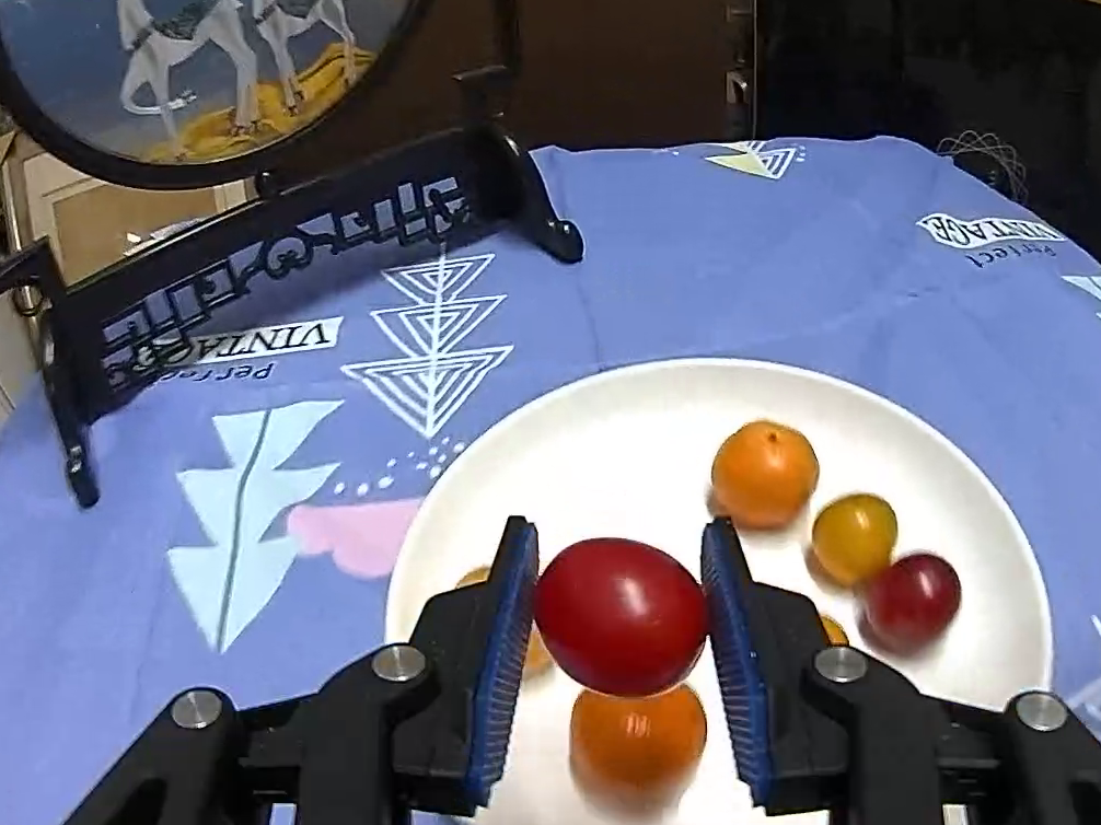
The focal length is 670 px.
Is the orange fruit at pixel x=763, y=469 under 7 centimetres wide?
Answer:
Yes
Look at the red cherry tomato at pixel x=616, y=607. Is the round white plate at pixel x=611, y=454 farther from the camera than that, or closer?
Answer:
Farther
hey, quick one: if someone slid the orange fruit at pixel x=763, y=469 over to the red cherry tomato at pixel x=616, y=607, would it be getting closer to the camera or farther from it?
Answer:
Closer
